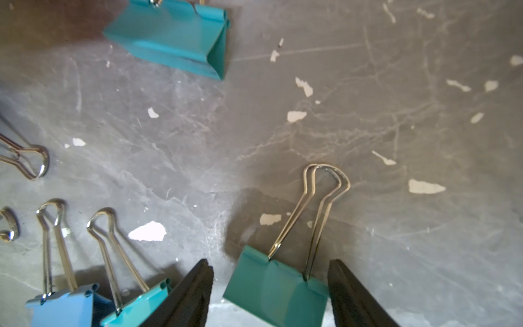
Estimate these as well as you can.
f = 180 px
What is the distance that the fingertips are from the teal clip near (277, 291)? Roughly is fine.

about 10 mm

